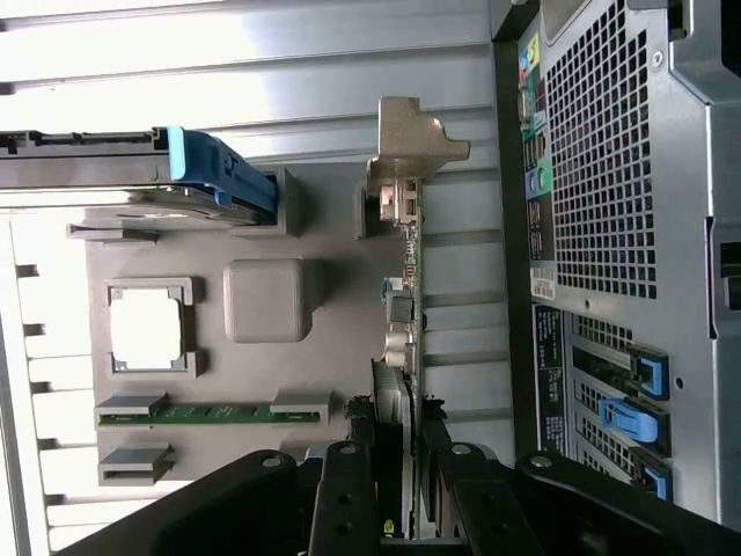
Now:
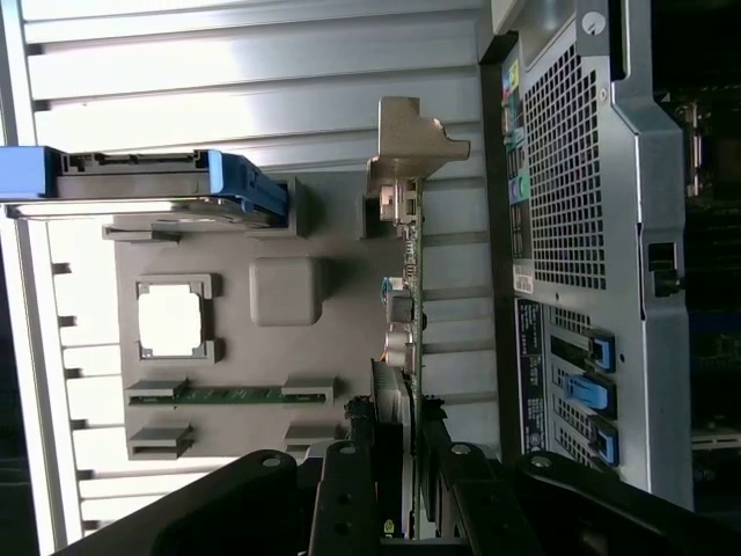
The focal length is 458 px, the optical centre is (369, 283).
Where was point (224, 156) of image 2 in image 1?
[186, 134]
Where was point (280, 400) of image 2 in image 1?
[269, 419]
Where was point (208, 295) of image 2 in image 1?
[189, 301]
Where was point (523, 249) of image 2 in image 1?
[543, 250]
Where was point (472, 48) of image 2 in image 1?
[485, 24]
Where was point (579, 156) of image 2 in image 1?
[620, 139]
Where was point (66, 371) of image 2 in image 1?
[33, 385]
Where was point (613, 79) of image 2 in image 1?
[671, 38]
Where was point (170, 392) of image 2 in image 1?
[146, 409]
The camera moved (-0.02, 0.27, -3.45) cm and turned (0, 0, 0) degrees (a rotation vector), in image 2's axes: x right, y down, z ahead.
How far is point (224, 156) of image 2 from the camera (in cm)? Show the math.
Match in image 1: (186, 134)
Lens distortion: small
Without the rotation = (186, 134) rotated by (0, 0, 0) degrees = (186, 134)
Disparity in x = 186 - 224 = -38 px
Pixels from centre = 186 - 369 = -183 px
Depth = (focal length · move right - pixels from centre · move ahead) / disparity = (458 · (-0.02) - (-183) · (-3.45)) / (-38) = (-9.16 - 631.35) / (-38) = -640.51 / (-38) = 16.9 cm
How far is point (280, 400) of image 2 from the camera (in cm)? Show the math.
Match in image 1: (269, 419)
Lens distortion: small
Without the rotation = (269, 419) rotated by (0, 0, 0) degrees = (269, 419)
Disparity in y = 419 - 400 = 19 px
Pixels from centre = 419 - 283 = 136 px
Depth = (focal length · move down - pixels from centre · move ahead) / disparity = (458 · 0.27 - 136 · (-3.45)) / 19 = (123.66 - (-469.2)) / 19 = 592.86 / 19 = 31.2 cm
